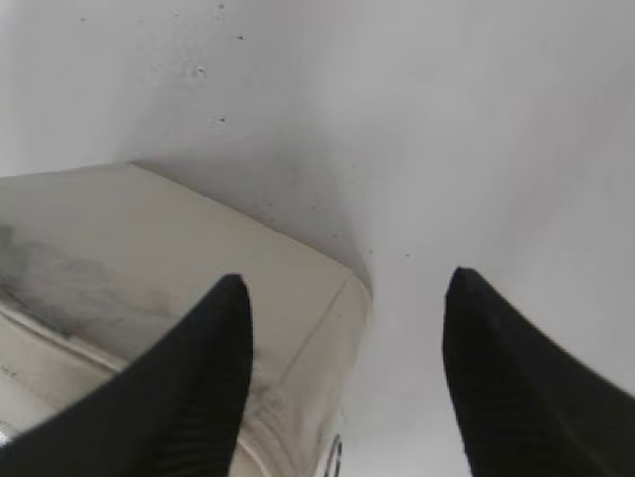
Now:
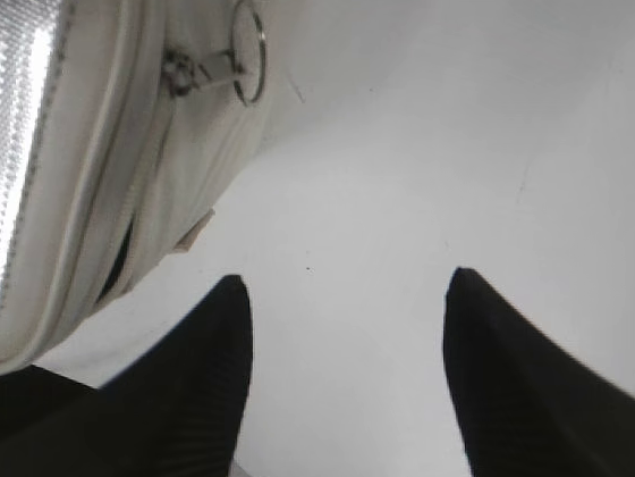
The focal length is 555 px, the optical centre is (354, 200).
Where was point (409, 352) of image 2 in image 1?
out of view
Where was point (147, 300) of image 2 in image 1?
out of view
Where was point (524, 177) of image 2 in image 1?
out of view
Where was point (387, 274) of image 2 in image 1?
out of view
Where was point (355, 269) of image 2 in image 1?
out of view
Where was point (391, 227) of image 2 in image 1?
out of view
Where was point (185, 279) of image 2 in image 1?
out of view
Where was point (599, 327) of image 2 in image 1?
out of view
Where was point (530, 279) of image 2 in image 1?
out of view
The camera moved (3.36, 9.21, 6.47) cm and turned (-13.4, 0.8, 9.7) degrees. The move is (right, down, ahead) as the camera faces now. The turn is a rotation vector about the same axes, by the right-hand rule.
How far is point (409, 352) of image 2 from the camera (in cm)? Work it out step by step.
Match in image 1: out of view, so can't triangulate
Depth ≈ 30.0 cm
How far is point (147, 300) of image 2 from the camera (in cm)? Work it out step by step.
Match in image 1: out of view, so can't triangulate
Depth ≈ 31.4 cm
